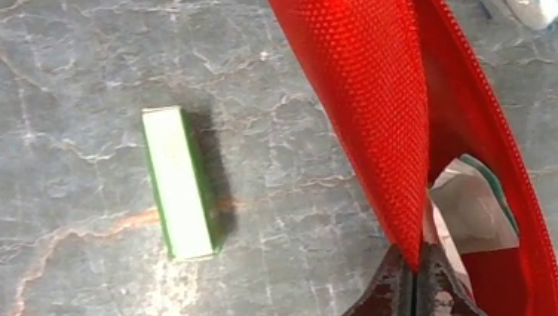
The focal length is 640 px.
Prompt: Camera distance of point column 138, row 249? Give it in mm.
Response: 288 millimetres

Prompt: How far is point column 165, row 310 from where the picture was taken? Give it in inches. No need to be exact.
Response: 11 inches

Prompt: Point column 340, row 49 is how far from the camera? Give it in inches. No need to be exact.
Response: 4 inches

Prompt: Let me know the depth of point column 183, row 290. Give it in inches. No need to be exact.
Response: 11 inches

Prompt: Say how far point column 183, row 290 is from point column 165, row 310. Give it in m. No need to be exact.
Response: 0.01 metres

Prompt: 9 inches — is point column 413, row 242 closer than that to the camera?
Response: yes

